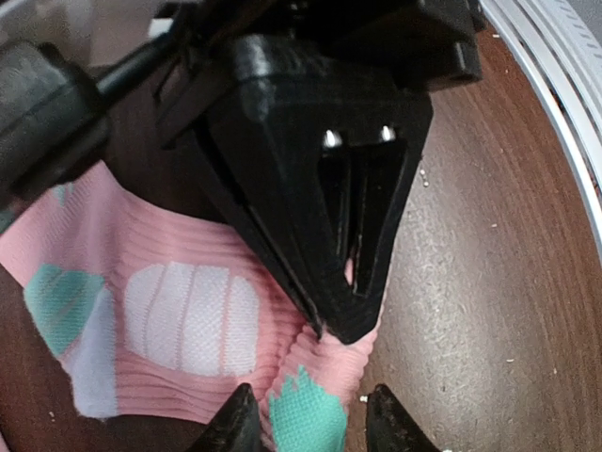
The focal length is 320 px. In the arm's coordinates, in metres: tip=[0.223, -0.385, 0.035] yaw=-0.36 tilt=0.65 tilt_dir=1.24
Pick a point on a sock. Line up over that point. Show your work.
Sock: pixel (160, 314)
Going straight down, the gripper lands at: (312, 399)
Gap right in the picture ≈ -0.057 m
Gap up in the picture ≈ 0.026 m
Picture right, in the arm's axes = (cos(yaw), sin(yaw)) = (cos(-0.36), sin(-0.36)) = (0.936, -0.352)
Picture up, in the arm's axes = (-sin(yaw), cos(yaw)) = (0.352, 0.936)
Move = gap right · picture right + gap up · picture up = -0.057 · (0.936, -0.352) + 0.026 · (0.352, 0.936) = (-0.044, 0.044) m
Goal = tip + move = (0.223, -0.385) + (-0.044, 0.044) = (0.179, -0.341) m
Length of the move = √((-0.044)² + 0.044²) = 0.062 m
Lined up before the move (within 0.02 m)? 0.062 ≥ 0.02, so no
